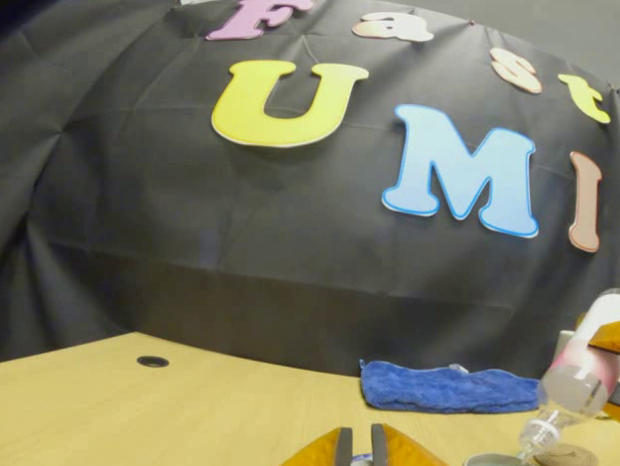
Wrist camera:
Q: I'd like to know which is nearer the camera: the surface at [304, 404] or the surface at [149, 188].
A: the surface at [304, 404]
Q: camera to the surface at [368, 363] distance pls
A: 0.589 metres
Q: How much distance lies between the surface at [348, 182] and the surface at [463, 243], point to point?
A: 0.296 metres
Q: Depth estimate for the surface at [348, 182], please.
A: 0.687 metres
